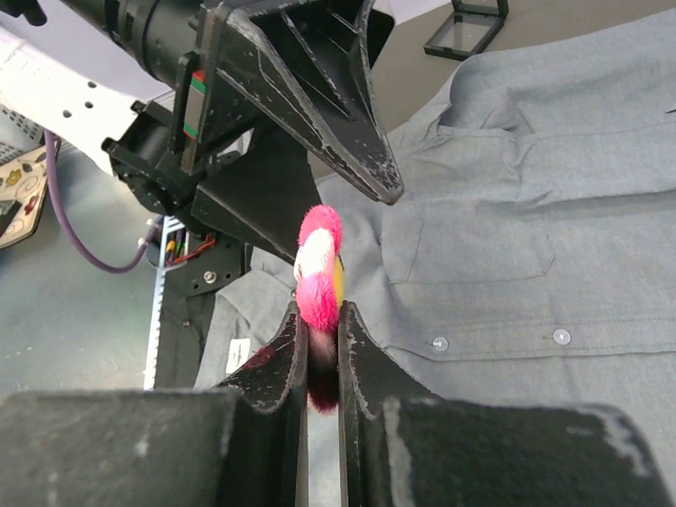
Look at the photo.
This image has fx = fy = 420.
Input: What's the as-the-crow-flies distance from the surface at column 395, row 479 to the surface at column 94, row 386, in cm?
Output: ~50.8 cm
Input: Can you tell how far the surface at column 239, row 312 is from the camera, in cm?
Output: 41.5 cm.
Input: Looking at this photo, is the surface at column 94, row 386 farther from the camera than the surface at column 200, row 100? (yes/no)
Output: yes
